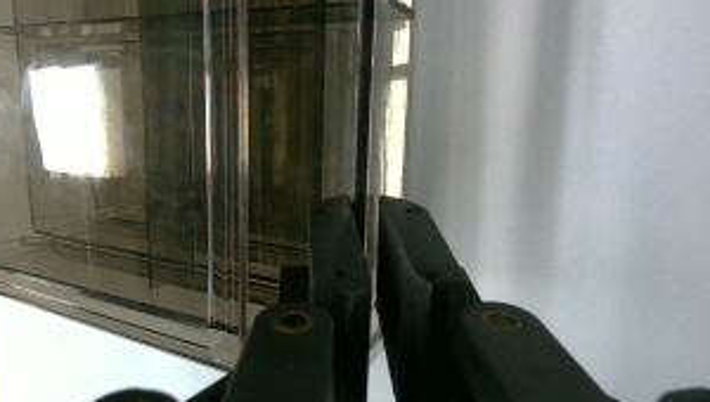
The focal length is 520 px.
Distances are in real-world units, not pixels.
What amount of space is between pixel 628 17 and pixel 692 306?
9.2 cm

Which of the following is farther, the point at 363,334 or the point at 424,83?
the point at 424,83

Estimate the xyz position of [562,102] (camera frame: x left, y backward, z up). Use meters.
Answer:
(-0.068, -0.174, 0.032)

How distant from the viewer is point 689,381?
0.17 m

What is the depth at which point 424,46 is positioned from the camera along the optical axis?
0.19 meters

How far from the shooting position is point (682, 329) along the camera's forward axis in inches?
6.65

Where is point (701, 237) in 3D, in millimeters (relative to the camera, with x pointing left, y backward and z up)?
(-106, -164, -11)

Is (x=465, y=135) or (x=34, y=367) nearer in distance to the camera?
(x=465, y=135)

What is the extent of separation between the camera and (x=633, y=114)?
0.545 ft

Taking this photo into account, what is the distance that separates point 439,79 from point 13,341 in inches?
12.79

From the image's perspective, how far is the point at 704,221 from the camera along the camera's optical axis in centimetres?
16.3

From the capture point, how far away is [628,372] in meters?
0.18

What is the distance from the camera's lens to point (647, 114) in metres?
0.17

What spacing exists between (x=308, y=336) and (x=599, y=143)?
138mm

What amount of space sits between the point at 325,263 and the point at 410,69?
4.88 inches

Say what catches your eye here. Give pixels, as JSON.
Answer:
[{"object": "box", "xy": [114, 133]}]

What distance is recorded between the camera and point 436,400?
0.08m

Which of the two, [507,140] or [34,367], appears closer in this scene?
[507,140]
